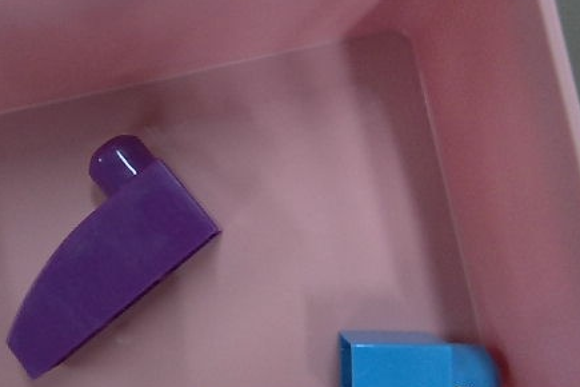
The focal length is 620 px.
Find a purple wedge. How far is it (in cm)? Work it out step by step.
Location: (107, 267)
Endpoints: (21, 303), (176, 176)
Size in the image = √((176 − 21)² + (303 − 176)²) = 200 px
Actual size ≈ 8.1 cm
Depth = focal length × actual size / size in the image = 620 × 8.1 / 200 = 25.1 cm
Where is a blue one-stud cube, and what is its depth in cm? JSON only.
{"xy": [396, 382], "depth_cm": 23.4}
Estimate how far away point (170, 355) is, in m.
0.273
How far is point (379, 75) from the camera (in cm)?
27.5
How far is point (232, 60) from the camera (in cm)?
28.0
